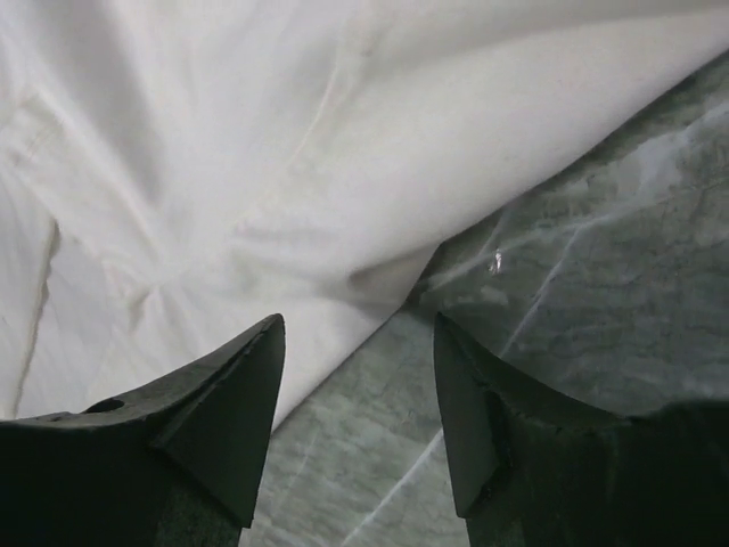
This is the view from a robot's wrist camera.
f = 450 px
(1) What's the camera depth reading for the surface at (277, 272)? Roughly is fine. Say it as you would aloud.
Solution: one hundred seventy-four millimetres
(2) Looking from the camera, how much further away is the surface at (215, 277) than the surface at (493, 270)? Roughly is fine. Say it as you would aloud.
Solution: sixty-three millimetres
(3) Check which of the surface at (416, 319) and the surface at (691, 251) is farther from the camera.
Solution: the surface at (416, 319)
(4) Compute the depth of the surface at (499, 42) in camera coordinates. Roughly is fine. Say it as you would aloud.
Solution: one hundred fourteen millimetres
